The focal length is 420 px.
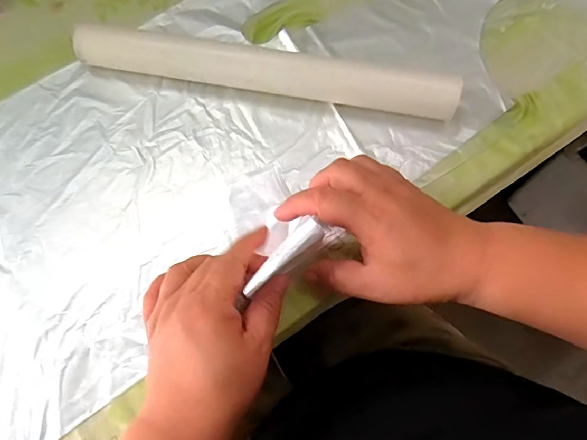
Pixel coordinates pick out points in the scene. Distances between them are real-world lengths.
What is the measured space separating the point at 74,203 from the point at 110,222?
3.9 cm

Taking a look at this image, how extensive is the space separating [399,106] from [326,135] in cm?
7.2

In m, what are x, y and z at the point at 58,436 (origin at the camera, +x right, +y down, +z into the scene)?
(-0.178, 0.164, 0.320)

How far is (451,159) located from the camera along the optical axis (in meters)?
0.381

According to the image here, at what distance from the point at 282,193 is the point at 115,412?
0.717 feet

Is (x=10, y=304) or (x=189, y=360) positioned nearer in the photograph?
(x=189, y=360)

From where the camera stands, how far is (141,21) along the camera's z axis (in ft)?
1.442

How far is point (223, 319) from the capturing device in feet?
0.915

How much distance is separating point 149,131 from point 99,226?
10.1 centimetres

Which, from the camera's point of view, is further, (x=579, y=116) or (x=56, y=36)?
(x=56, y=36)

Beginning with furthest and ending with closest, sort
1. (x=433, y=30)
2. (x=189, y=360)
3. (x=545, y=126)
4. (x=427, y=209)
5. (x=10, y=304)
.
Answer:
(x=433, y=30) > (x=545, y=126) > (x=10, y=304) > (x=427, y=209) > (x=189, y=360)

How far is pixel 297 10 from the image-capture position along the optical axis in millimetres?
442

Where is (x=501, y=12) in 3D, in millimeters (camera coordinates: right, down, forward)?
(212, -212, 431)

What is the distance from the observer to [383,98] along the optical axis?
39.3 cm

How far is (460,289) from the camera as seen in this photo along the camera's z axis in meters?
0.281

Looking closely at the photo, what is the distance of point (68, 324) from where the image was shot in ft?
1.139

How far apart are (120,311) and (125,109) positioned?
0.636ft

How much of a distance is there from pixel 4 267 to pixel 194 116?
212 millimetres

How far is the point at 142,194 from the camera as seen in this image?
38.4 cm

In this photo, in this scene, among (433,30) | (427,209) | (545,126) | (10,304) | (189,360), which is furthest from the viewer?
(433,30)

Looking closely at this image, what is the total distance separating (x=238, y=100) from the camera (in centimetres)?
41.1

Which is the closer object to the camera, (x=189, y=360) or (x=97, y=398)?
(x=189, y=360)

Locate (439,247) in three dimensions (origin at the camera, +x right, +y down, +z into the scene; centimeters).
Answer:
(9.8, 1.8, 28.2)
